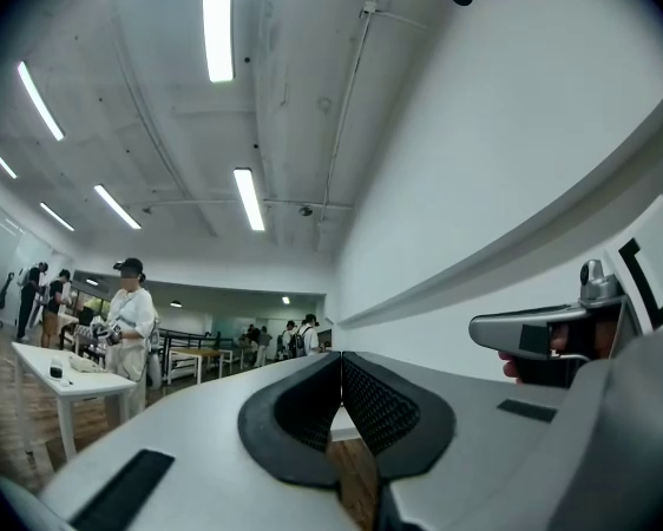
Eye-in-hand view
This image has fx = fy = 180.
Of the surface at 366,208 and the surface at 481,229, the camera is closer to the surface at 481,229.
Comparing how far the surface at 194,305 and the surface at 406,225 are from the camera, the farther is the surface at 194,305.
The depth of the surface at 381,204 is 163 centimetres.
